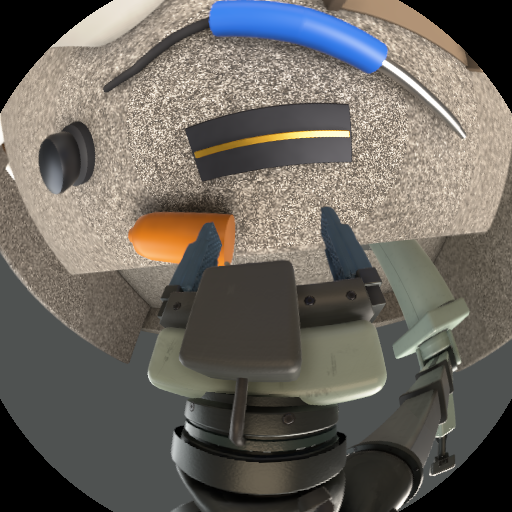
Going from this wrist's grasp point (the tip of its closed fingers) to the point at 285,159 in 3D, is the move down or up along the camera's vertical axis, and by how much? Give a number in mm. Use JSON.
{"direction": "up", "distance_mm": 78}

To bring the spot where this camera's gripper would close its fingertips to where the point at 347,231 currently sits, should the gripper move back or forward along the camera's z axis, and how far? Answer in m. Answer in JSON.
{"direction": "back", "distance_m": 0.048}

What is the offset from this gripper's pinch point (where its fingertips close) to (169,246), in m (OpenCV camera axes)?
(-0.111, 0.015, 0.032)

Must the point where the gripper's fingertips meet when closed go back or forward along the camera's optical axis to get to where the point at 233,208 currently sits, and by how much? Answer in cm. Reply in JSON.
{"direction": "forward", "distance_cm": 6.6}

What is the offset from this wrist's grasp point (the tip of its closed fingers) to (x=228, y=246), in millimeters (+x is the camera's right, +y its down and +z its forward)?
(-43, 15, 52)

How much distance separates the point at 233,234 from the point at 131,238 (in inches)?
5.93

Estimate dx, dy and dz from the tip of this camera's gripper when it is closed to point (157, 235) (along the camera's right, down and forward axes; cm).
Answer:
(-12.7, 0.2, 3.0)

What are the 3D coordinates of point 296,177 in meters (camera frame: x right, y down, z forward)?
(0.047, -0.091, 0.188)

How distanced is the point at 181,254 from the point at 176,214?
2.03 inches

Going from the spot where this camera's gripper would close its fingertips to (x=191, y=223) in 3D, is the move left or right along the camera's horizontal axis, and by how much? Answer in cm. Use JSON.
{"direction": "left", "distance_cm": 8.3}

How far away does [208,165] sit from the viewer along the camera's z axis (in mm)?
178

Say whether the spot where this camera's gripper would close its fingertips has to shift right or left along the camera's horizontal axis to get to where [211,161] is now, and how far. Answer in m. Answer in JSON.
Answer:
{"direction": "left", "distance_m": 0.061}

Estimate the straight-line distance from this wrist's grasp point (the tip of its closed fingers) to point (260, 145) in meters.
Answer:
0.091

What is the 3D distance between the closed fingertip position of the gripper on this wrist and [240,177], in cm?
8.1

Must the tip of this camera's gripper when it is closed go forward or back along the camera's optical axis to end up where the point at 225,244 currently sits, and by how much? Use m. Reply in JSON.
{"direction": "forward", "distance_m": 0.034}

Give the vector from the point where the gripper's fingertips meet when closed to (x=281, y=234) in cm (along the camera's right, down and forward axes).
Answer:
(2.5, -0.4, 9.0)

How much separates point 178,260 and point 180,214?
5.6 cm

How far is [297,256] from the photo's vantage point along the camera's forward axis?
4.320 feet

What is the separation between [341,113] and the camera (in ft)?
0.412

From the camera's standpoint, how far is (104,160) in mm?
164
